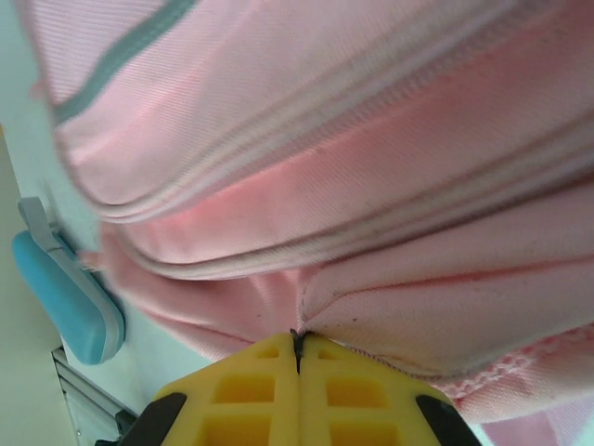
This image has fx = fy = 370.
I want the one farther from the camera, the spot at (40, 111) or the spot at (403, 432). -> the spot at (40, 111)
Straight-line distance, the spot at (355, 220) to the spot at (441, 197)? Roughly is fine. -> It's about 1 in.
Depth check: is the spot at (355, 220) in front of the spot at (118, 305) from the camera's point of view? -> Yep
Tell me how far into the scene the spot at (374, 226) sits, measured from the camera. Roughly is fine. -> Around 4 in.
